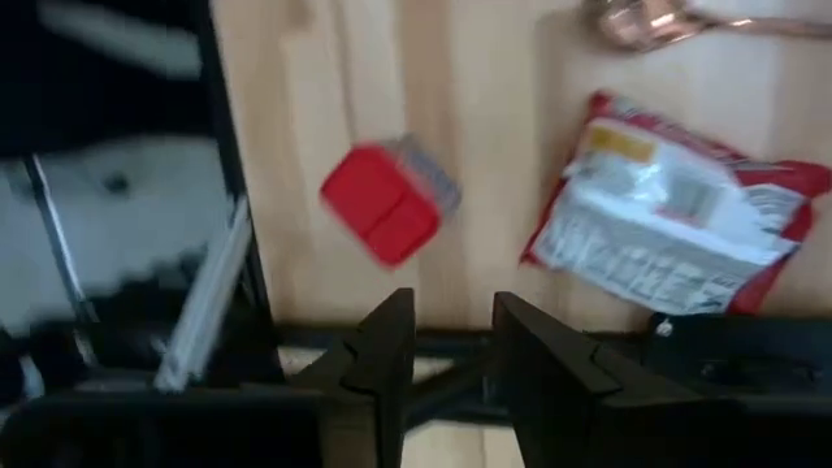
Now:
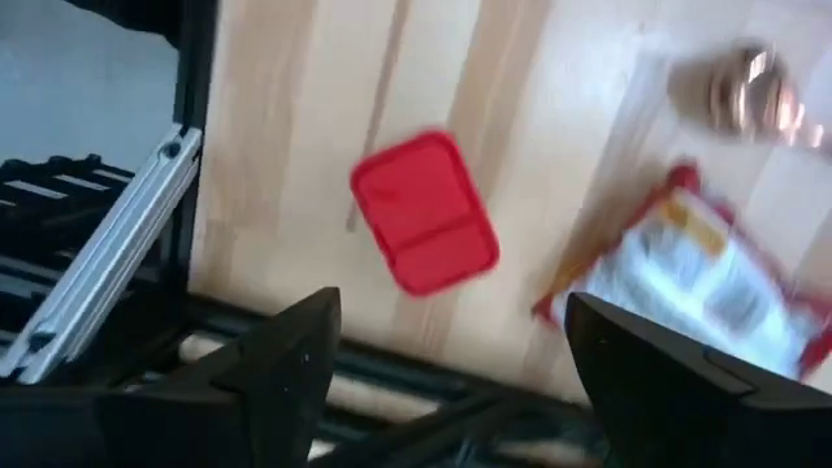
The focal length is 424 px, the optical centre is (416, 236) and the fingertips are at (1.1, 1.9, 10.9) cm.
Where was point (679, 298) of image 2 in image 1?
[625, 208]
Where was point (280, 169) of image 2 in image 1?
[303, 207]
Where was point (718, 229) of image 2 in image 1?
[642, 137]
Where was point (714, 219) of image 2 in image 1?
[634, 130]
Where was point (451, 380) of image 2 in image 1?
[478, 339]
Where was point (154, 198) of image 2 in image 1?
[226, 257]
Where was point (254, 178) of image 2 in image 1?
[289, 220]
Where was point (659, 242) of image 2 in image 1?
[592, 167]
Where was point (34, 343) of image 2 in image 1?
[173, 364]
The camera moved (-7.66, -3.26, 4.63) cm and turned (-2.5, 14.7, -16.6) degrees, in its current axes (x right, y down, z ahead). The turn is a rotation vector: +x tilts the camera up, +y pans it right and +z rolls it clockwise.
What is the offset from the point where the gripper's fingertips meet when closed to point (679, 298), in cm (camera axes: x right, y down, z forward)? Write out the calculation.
Same point in image 1: (625, 208)
Lens distortion: small
Corrected for the turn = (625, 208) rotated by (2.5, -14.7, 16.6) degrees = (506, 234)
Shift in x = 506 - 679 = -173 px
Pixels from centre = 506 - 416 = 90 px
Depth = (focal length · move right - pixels from centre · move ahead) / shift = (424 · (-7.66) - 90 · 4.63) / (-173) = (-3247.84 - 416.7) / (-173) = -3664.54 / (-173) = 21.2 cm
Right of the camera ≈ 13.3 cm
Down from the camera ≈ 3.1 cm
Offset = (right, down, depth) - fingertips = (13.3, 3.1, 21.2) - (1.1, 1.9, 10.9) = (12.2, 1.2, 10.3) cm
Between the fingers? no
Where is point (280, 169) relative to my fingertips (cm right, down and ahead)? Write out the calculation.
Same point in image 1: (303, 207)
Lens distortion: small
Corrected for the turn = (303, 207) rotated by (2.5, -14.7, 16.6) degrees = (194, 133)
Shift in x = 194 - 280 = -86 px
Pixels from centre = 194 - 416 = -222 px
Depth = (focal length · move right - pixels from centre · move ahead) / shift = (424 · (-7.66) - (-222) · 4.63) / (-86) = (-3247.84 - (-1027.86)) / (-86) = -2219.98 / (-86) = 25.8 cm
Right of the camera = (x - centre x) · depth / focal length = (280 - 416) · 25.8 / 424 = -8.3 cm
Down from the camera = (y - centre y) · depth / focal length = (169 - 236) · 25.8 / 424 = -4.1 cm
Offset = (right, down, depth) - fingertips = (-8.3, -4.1, 25.8) - (1.1, 1.9, 10.9) = (-9.4, -6.0, 14.9) cm
Between the fingers? no
